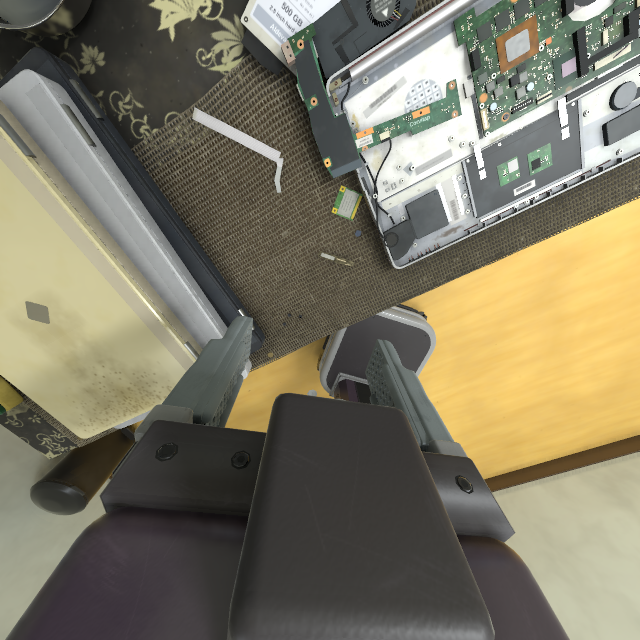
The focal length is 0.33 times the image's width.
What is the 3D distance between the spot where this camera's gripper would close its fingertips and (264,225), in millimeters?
197

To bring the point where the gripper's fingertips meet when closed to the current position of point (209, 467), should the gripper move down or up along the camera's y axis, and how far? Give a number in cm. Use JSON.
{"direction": "down", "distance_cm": 1.8}

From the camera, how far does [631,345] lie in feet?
4.011

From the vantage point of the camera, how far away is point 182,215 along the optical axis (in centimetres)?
28.5

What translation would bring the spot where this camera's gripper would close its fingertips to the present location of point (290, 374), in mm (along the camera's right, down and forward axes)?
(-155, 278, 1141)

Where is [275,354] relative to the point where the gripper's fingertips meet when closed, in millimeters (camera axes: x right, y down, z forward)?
(-63, 35, 206)

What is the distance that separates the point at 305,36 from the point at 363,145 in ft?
0.322

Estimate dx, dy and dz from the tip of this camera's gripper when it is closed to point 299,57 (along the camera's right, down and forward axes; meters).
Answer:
(-0.014, -0.255, 0.059)

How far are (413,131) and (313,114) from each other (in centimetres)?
10.1

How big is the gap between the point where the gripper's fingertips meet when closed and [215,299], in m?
0.197

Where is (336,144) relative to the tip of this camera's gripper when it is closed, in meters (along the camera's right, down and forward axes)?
(0.021, -0.195, 0.084)

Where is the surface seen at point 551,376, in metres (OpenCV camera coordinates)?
(1.258, 0.307, 1.300)

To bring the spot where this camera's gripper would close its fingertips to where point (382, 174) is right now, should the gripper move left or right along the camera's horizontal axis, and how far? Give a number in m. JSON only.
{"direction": "right", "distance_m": 0.073}

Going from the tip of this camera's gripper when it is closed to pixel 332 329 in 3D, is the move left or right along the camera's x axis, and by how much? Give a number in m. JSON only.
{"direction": "right", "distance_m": 0.023}

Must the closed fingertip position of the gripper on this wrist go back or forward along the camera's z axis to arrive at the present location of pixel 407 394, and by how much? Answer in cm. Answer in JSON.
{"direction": "back", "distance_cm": 4.6}

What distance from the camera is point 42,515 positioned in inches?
47.98

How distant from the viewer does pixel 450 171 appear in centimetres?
25.8

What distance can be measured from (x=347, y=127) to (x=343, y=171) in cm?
3.8

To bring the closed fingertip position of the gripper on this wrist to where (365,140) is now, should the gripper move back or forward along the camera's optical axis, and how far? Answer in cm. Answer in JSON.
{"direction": "forward", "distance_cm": 8.4}

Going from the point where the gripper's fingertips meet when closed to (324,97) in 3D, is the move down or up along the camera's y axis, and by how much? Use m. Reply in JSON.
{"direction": "up", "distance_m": 0.229}
